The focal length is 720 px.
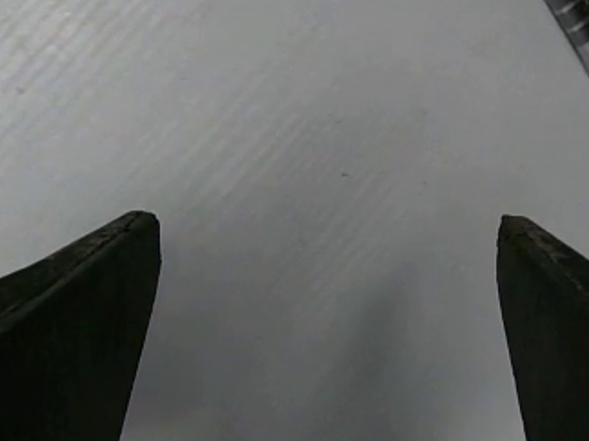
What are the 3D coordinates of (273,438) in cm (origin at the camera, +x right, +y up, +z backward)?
(-0.6, -6.8, -23.1)

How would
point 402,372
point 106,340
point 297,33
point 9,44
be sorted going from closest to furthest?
point 106,340
point 9,44
point 297,33
point 402,372

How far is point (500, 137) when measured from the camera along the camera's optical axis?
242 millimetres

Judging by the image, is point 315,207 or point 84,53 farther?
point 315,207

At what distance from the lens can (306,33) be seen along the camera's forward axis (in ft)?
0.724

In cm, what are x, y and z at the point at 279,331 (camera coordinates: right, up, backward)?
(-0.4, -3.4, -22.8)

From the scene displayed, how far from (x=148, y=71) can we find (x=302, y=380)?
0.107 m

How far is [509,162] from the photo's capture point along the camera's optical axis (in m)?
0.244

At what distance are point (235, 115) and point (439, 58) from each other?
0.235 feet

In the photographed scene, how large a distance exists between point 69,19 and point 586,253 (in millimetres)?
191

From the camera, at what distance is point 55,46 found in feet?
0.666

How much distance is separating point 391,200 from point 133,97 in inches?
3.44

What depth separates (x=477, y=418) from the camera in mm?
250

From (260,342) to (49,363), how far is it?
12.8cm

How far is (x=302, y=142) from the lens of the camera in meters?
0.224

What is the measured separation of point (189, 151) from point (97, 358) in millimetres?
104

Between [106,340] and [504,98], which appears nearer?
[106,340]

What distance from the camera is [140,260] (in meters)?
0.143

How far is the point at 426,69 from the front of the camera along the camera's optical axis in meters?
0.232

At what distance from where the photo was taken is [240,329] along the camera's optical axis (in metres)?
0.225

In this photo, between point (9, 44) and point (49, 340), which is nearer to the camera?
point (49, 340)

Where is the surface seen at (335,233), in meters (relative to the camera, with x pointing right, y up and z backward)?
(0.013, -0.004, -0.230)

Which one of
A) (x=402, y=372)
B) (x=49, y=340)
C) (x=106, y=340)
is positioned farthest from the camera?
(x=402, y=372)
